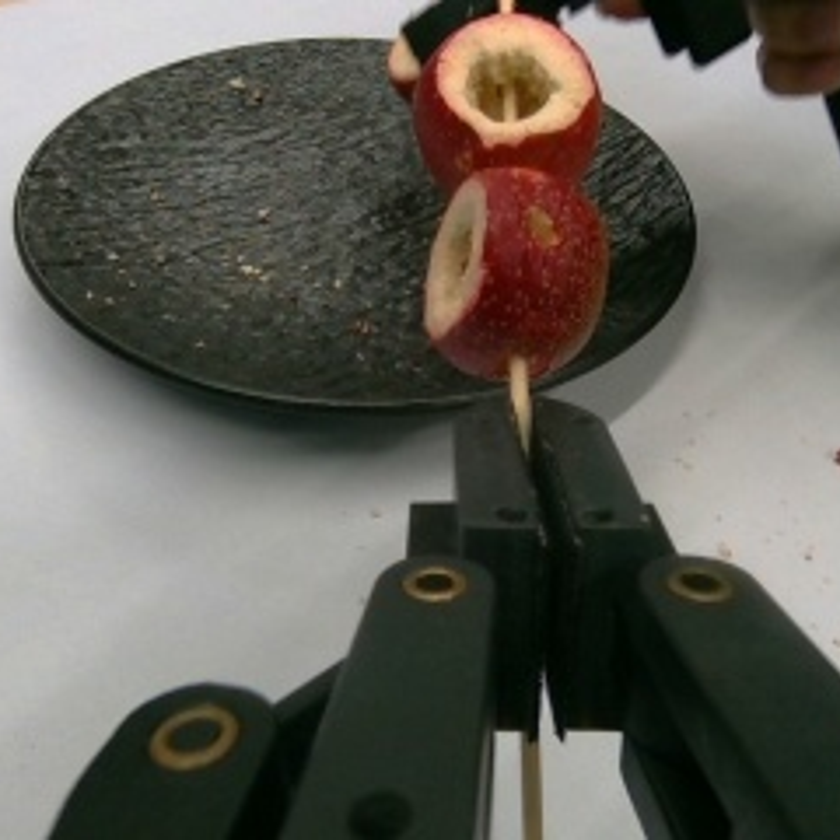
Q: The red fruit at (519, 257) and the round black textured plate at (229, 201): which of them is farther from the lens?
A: the round black textured plate
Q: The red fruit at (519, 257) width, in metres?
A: approximately 0.027 m
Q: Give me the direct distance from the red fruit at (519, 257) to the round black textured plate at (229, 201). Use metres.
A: approximately 0.170 m
